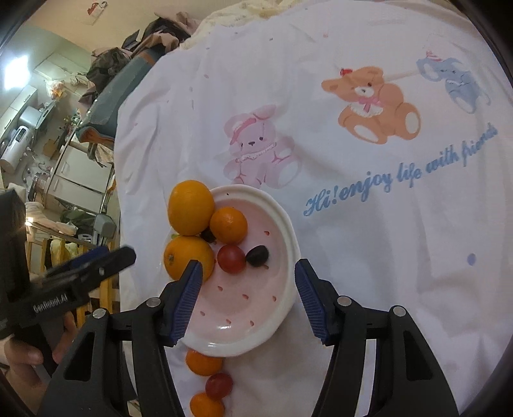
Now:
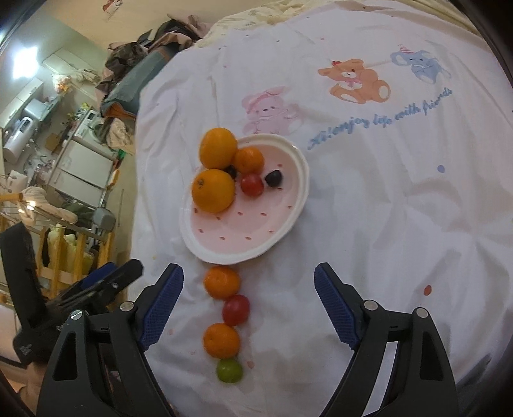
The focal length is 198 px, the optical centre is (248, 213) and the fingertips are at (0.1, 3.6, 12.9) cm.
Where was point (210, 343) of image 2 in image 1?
[196, 410]
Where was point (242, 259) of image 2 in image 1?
[221, 353]
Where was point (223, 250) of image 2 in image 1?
[203, 332]
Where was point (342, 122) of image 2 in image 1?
[355, 178]
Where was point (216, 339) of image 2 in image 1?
[201, 408]
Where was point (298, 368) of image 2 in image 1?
out of view
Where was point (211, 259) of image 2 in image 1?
[190, 343]
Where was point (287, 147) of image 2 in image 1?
[276, 212]
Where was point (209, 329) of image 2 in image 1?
[195, 398]
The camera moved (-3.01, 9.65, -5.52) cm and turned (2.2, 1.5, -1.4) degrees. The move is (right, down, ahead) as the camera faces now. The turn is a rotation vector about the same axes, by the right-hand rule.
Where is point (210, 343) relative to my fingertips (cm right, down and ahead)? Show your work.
In image 1: (196, 410)
Lens distortion: too large to triangulate
Depth ≈ 18.2 cm
Right of the camera ≈ -4.2 cm
Down from the camera ≈ 14.3 cm
Offset = (right, down, depth) − fingertips = (-4.2, 14.3, 18.2) − (0.1, 3.6, 12.9) = (-4.3, 10.7, 5.3) cm
Is that point where the fingertips would close? no
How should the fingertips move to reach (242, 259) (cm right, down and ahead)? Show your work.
In image 1: (221, 353)
Lens distortion: too large to triangulate
Depth ≈ 21.3 cm
Right of the camera = (x − centre x) × depth / focal length = (242 − 248) × 21.3 / 198 = -0.6 cm
Down from the camera = (y − centre y) × depth / focal length = (259 − 213) × 21.3 / 198 = 4.9 cm
Offset = (right, down, depth) − fingertips = (-0.6, 4.9, 21.3) − (0.1, 3.6, 12.9) = (-0.7, 1.3, 8.4) cm
Is that point where the fingertips would close? no
